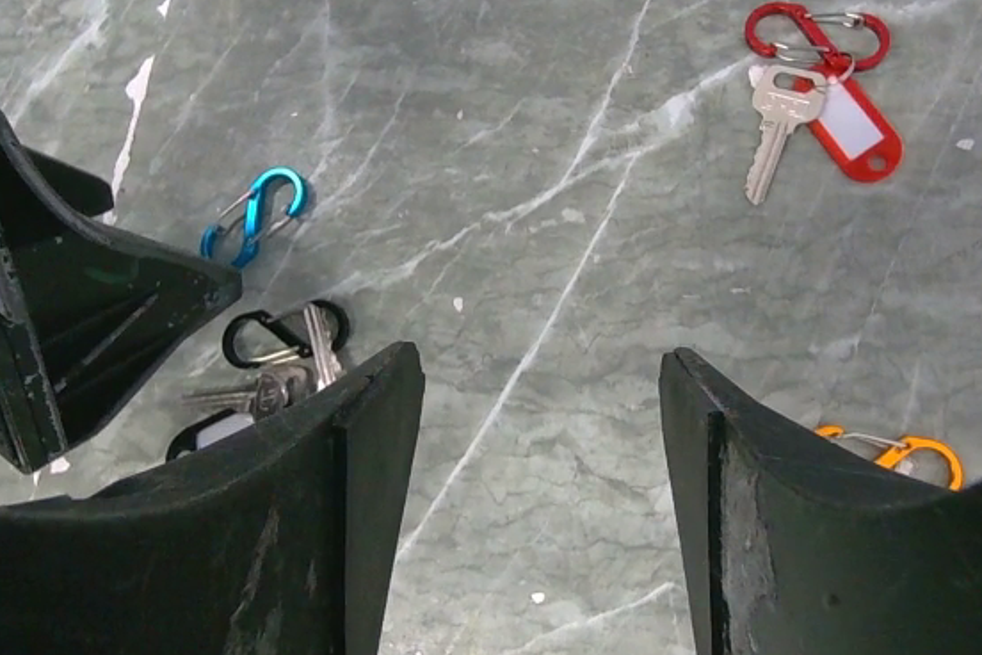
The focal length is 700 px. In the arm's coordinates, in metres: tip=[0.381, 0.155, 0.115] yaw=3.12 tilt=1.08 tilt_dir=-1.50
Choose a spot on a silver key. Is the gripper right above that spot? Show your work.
Silver key: at (785, 109)
Spot straight below the gripper: (610, 375)
Offset right in the image ≈ 0.066 m
Offset up in the image ≈ 0.095 m
Image right, in the arm's axes = (cos(yaw), sin(yaw)) = (cos(3.12), sin(3.12)) = (-1.000, 0.022)
Image up, in the arm's axes = (-sin(yaw), cos(yaw)) = (-0.022, -1.000)
Move = offset right × image right + offset up × image up = 0.066 × (-1.000, 0.022) + 0.095 × (-0.022, -1.000) = (-0.068, -0.094) m
New position = tip + move = (0.381, 0.155) + (-0.068, -0.094) = (0.313, 0.061) m
Length of the move = √((-0.068)² + (-0.094)²) = 0.116 m
Lined up (within 0.02 m)? 0.116 ≥ 0.02, so no
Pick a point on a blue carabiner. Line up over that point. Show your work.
Blue carabiner: at (258, 198)
Spot straight below the gripper: (610, 375)
Offset right in the image ≈ -0.141 m
Offset up in the image ≈ 0.071 m
Image right, in the arm's axes = (cos(yaw), sin(yaw)) = (cos(3.12), sin(3.12)) = (-1.000, 0.022)
Image up, in the arm's axes = (-sin(yaw), cos(yaw)) = (-0.022, -1.000)
Move = offset right × image right + offset up × image up = -0.141 × (-1.000, 0.022) + 0.071 × (-0.022, -1.000) = (0.139, -0.074) m
New position = tip + move = (0.381, 0.155) + (0.139, -0.074) = (0.520, 0.081) m
Length of the move = √(0.139² + (-0.074)²) = 0.157 m
Lined up to begin with (within 0.02 m)? 0.157 ≥ 0.02, so no
